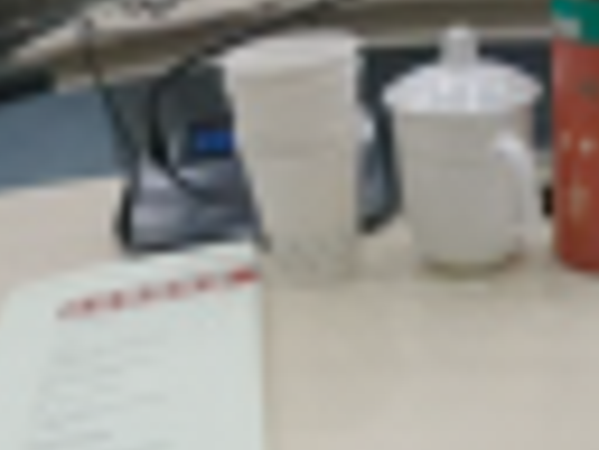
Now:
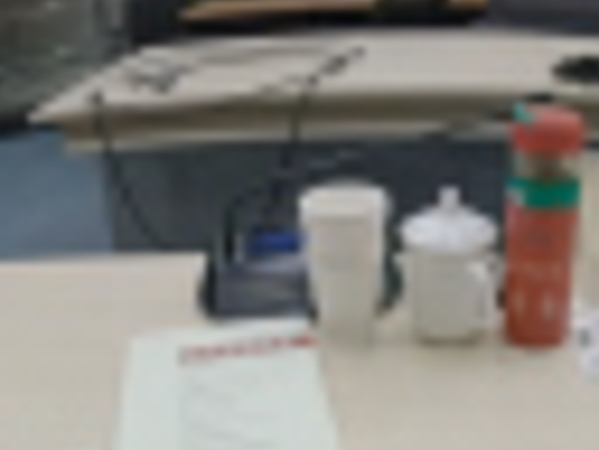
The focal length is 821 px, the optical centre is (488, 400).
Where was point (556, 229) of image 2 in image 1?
out of view
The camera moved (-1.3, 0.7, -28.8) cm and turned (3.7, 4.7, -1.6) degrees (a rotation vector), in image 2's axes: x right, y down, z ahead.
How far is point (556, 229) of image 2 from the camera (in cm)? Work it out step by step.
Match in image 1: out of view, so can't triangulate
Estimated depth: about 72.6 cm
